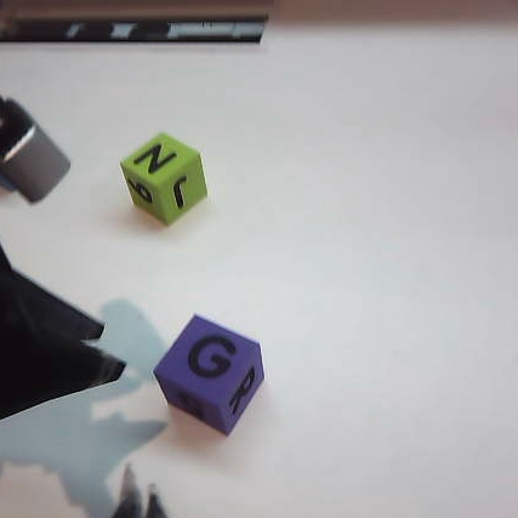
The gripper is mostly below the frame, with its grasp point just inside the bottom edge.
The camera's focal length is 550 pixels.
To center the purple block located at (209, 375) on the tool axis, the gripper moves 1.4 centimeters to the right and 14.4 centimeters down.
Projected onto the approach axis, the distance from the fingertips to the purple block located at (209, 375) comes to 20.4 centimeters.
